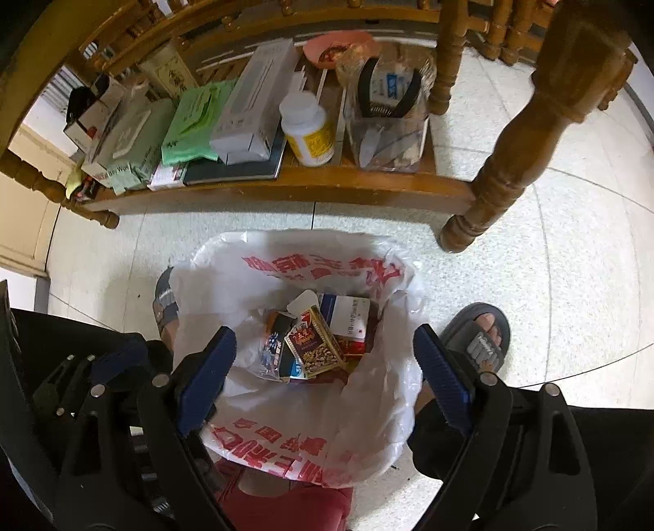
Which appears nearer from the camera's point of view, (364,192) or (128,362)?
(128,362)

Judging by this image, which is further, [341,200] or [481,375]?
[341,200]

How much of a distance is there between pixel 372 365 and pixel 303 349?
106 millimetres

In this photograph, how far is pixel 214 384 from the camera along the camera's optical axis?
0.274 feet

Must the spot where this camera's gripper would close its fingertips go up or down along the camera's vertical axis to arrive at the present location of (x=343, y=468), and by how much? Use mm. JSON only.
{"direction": "down", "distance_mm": 145}

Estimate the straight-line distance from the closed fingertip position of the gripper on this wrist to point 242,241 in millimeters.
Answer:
137

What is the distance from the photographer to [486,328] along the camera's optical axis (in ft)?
1.070

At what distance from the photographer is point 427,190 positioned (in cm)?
26.2

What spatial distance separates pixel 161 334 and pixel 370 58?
51.1cm

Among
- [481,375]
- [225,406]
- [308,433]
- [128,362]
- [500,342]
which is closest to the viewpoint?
[481,375]

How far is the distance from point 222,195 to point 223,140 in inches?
3.94

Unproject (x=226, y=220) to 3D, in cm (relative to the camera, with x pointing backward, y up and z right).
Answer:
(-50.0, 9.0, -21.4)

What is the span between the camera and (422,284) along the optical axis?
18.9 centimetres

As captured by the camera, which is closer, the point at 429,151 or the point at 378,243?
the point at 378,243

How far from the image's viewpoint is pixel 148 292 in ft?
1.627

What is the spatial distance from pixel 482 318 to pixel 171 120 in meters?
0.624

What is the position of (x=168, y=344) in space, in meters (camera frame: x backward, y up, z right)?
(-0.351, -0.140, -0.270)

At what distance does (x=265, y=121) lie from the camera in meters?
0.255

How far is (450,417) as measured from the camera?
68 mm

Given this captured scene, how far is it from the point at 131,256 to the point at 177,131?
447mm

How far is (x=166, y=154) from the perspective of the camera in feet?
0.896

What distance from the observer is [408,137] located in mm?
218

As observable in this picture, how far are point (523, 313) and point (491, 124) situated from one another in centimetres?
45.2

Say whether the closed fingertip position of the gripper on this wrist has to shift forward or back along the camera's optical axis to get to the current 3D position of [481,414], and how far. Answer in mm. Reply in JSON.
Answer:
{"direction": "back", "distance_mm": 73}

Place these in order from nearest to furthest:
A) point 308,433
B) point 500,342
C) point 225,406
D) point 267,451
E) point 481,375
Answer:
1. point 481,375
2. point 267,451
3. point 308,433
4. point 225,406
5. point 500,342

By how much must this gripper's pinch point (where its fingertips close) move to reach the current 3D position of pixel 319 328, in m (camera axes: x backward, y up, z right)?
(-0.202, -0.053, -0.012)

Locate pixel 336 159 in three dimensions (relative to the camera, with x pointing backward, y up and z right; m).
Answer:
(-0.287, 0.124, 0.011)
